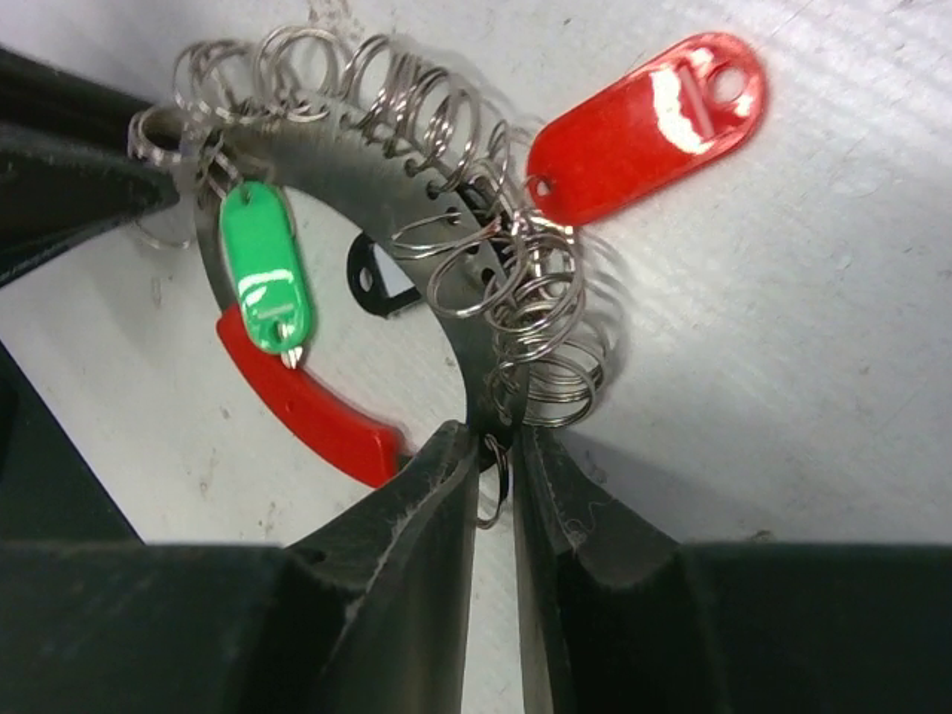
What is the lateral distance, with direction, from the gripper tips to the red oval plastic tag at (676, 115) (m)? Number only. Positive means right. 0.034
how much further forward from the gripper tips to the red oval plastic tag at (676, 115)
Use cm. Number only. 2.7
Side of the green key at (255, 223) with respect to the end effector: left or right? left
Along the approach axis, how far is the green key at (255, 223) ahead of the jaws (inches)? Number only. 2.5
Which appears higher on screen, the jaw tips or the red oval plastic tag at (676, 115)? the red oval plastic tag at (676, 115)
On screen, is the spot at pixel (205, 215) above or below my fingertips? above
